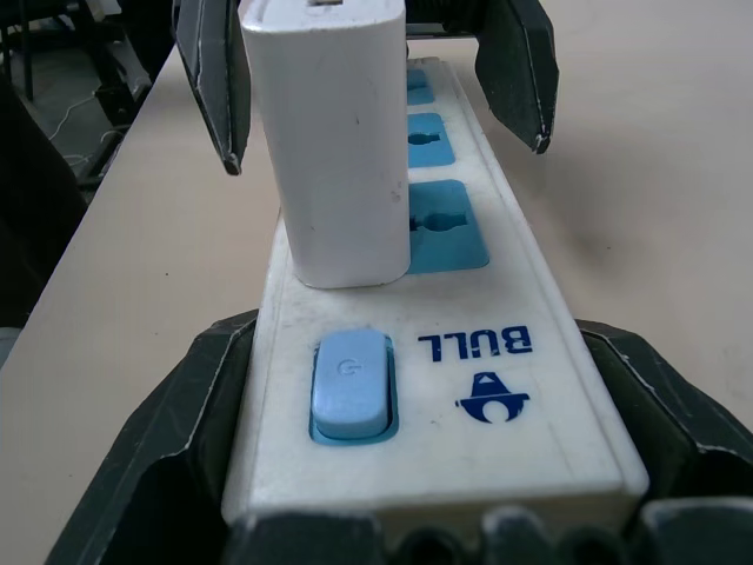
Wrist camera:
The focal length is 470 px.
Checking: how far is the power strip from my camera right now, in centimeters? Return JSON.
Answer:
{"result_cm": 6.5}
Report the point-to-point distance between the blue rocker switch seen at (351, 371) and the power strip seen at (508, 418). I need it in centimeters. Return JSON.
Answer:
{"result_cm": 2.3}
Find the true width of the blue rocker switch. I need it in centimeters. Return JSON.
Answer:
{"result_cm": 1.1}
Compute the depth of the blue rocker switch in camera coordinates. I need it in centimeters. Return JSON.
Answer:
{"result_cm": 6.8}
